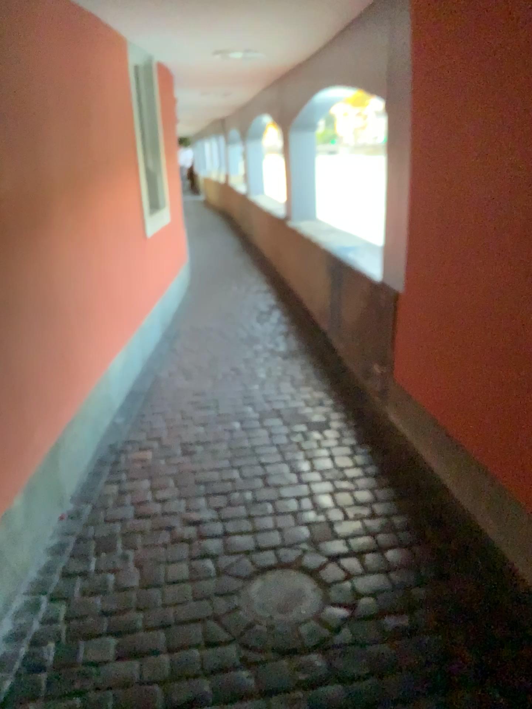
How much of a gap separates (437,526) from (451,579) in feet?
0.93

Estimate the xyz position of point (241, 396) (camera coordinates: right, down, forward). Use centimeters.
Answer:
(-13, 27, 330)

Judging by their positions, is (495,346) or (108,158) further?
(108,158)

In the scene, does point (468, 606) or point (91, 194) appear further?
point (91, 194)

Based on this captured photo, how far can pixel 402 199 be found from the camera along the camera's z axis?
263 cm

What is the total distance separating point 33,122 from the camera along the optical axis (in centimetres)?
217

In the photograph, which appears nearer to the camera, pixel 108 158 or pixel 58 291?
pixel 58 291

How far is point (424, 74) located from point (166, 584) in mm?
2128

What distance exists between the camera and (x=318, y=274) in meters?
4.46

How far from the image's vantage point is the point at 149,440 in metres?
2.88

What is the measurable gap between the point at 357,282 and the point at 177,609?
7.25 feet

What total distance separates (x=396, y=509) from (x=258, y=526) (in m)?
0.53

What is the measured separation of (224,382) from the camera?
3.47 metres

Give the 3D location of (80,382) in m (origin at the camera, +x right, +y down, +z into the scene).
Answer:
(-0.80, 0.15, 2.57)

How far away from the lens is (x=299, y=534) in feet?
7.02

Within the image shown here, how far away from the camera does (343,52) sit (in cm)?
378

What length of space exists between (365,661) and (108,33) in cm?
303

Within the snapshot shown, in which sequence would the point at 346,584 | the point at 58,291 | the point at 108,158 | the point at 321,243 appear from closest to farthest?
the point at 346,584 < the point at 58,291 < the point at 108,158 < the point at 321,243

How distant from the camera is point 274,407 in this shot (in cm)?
316

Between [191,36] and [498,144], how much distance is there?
2.14 m

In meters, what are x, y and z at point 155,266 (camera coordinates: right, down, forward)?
(-0.76, -0.56, 4.14)

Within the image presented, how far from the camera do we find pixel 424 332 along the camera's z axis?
101 inches

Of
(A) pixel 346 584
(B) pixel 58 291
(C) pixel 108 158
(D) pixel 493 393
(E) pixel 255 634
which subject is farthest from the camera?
(C) pixel 108 158
